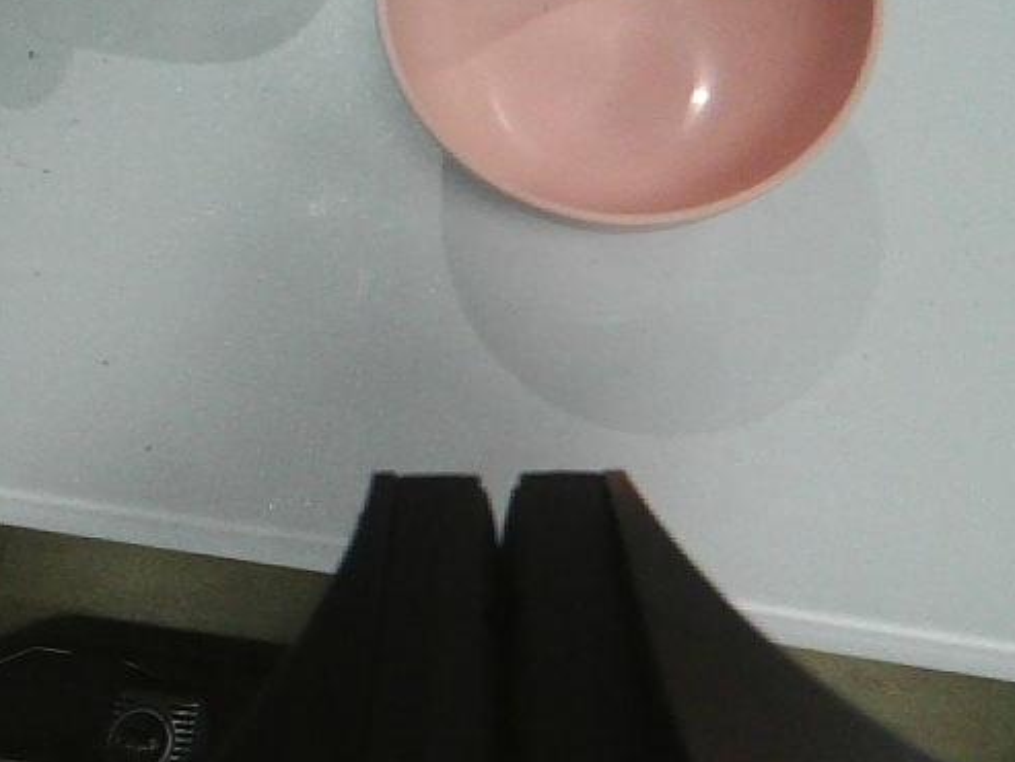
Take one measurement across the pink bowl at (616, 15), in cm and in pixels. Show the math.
Real size ~ 13.3 cm
Edges: (379, 15), (878, 15)
Size in the image = 878 - 379 = 499 px
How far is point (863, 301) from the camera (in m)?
0.312
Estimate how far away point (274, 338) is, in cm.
30.9
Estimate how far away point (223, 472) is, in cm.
30.0
